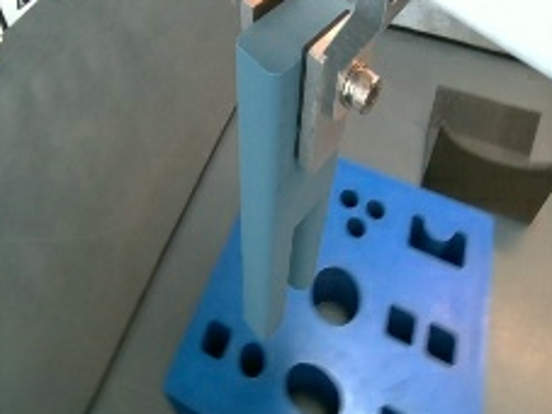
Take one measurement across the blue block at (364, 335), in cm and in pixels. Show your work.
Physical size ≈ 23.9 cm
Endpoints: (191, 326), (485, 342)
Size in the image = √((485 − 191)² + (342 − 326)²) = 294 px
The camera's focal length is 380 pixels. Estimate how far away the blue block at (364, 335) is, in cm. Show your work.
Depth = focal length × physical size ÷ size in the image = 380 × 23.9 ÷ 294 = 30.9 cm
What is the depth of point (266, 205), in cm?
15.3
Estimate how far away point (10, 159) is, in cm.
31.7
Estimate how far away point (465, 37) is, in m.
0.56
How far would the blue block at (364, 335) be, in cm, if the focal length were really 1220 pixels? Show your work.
Depth = focal length × physical size ÷ size in the image = 1220 × 23.9 ÷ 294 = 99.2 cm
